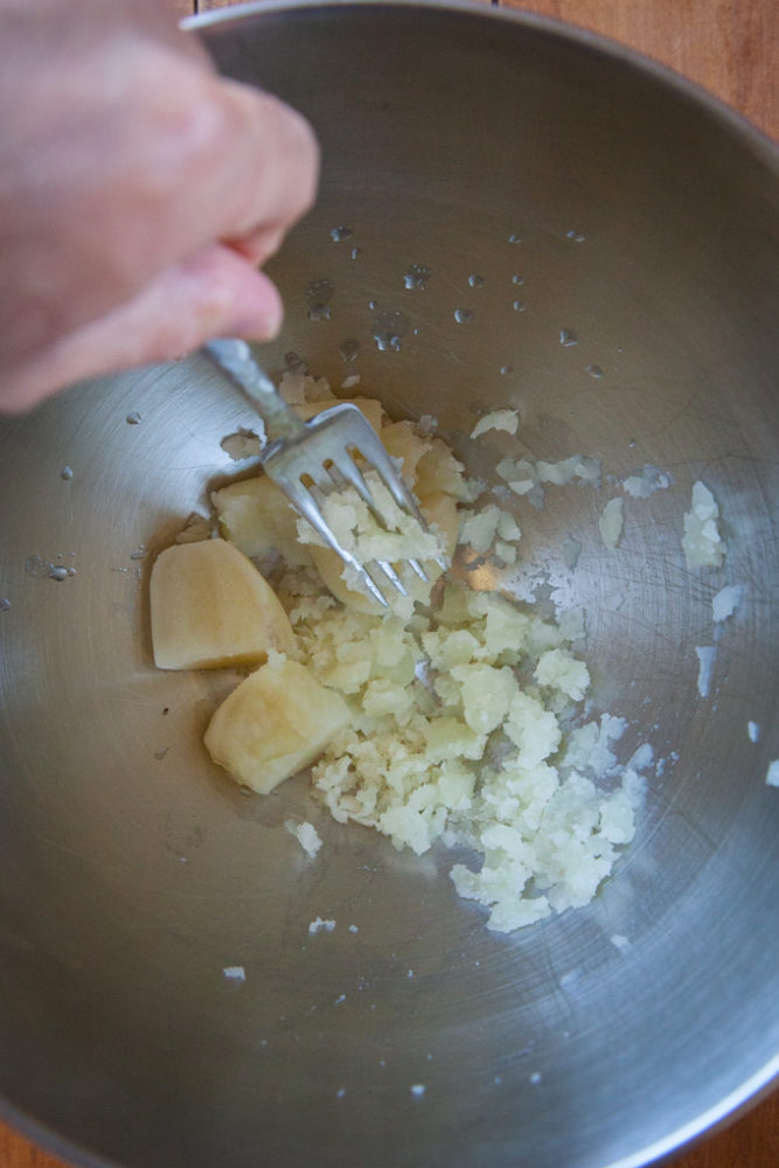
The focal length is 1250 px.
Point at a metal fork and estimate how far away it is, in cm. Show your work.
Location: (319, 454)
Edges: (221, 340), (424, 581)
Size in the image = √((424 − 221)² + (581 − 340)²) = 315 px
Actual size ≈ 8.3 cm
Distance from the camera = focal length × actual size / size in the image = 1250 × 8.3 / 315 = 32.9 cm
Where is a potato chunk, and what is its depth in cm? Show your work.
Location: (213, 609)
Edges: (152, 575), (292, 651)
Size in the image = √((292 − 152)² + (651 − 575)²) = 159 px
Actual size ≈ 4.6 cm
Distance from the camera = focal length × actual size / size in the image = 1250 × 4.6 / 159 = 36.2 cm
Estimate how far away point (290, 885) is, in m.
0.355
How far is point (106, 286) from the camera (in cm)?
22.5
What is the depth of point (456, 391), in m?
0.367
